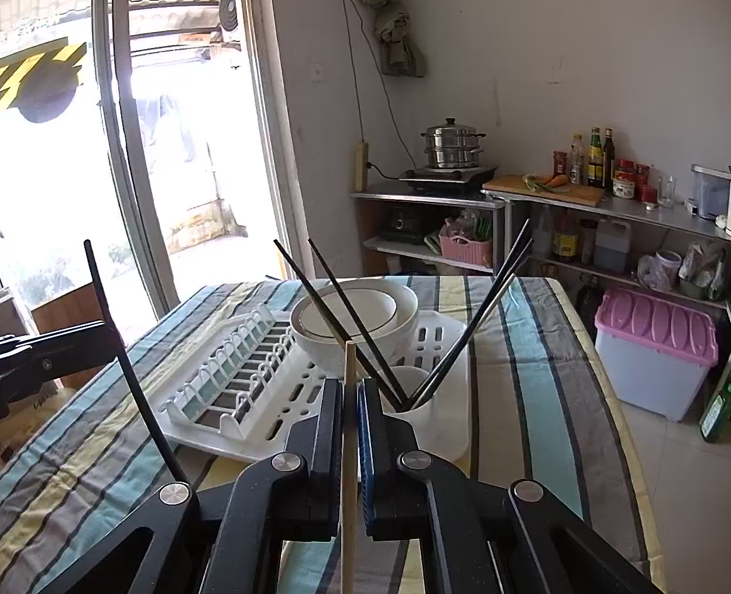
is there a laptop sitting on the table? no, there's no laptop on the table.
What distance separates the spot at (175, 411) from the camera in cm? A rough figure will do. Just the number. 36
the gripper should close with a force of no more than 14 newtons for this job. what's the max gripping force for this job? 14 newtons
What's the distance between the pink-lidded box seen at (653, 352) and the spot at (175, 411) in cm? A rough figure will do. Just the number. 135
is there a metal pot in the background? yes, on the counter
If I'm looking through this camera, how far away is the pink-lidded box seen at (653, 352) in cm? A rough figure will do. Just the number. 94
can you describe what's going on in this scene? a pair of black gripper jaws reaches over a table with a striped cloth, where there's a white dish rack, some white bowls and dark chopsticks standing in a holder. behind it are metal shelves with cooking gear, bottles and jars, and a bright glass sliding door is off to the left.
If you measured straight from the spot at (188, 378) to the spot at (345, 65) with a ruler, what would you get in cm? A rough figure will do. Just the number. 154
